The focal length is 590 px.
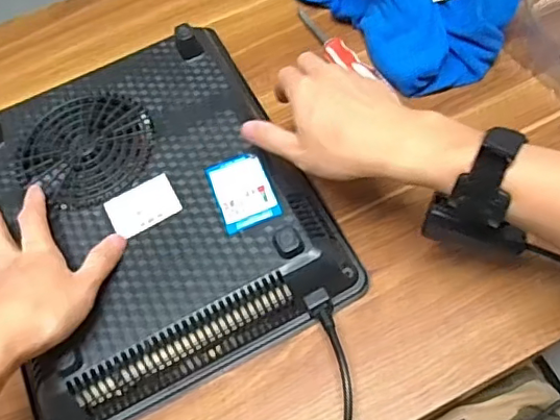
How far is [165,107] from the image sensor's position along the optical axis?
1.829 feet

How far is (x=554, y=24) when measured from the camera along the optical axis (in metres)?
0.620

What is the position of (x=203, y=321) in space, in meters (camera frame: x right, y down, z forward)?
(-0.057, 0.084, 0.455)

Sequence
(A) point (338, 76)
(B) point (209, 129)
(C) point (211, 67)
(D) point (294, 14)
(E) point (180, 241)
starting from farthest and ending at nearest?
(D) point (294, 14), (C) point (211, 67), (B) point (209, 129), (E) point (180, 241), (A) point (338, 76)

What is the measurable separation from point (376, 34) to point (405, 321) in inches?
11.72

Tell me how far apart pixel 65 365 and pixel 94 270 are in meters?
0.069

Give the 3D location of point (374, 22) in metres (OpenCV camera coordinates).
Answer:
(0.098, -0.193, 0.598)

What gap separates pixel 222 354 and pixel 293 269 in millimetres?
90

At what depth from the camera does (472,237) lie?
0.405 m

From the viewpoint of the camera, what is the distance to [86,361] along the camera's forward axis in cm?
43.8

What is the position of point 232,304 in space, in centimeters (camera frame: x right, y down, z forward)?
(-3.6, 7.2, 45.4)

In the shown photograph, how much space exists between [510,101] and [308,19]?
0.771ft

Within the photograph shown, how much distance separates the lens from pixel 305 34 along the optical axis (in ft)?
2.076

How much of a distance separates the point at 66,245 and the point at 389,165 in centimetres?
27.2

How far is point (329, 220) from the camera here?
0.504 metres

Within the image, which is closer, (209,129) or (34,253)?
(34,253)

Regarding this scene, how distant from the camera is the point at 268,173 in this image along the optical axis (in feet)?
1.616

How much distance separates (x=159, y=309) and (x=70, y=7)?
433 mm

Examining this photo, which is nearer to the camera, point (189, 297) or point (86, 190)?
point (189, 297)

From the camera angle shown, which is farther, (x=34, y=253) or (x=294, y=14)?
(x=294, y=14)

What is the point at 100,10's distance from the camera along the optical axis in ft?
2.292

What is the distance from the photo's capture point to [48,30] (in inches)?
27.44

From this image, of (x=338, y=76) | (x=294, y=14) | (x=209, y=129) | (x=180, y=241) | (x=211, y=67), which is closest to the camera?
(x=338, y=76)
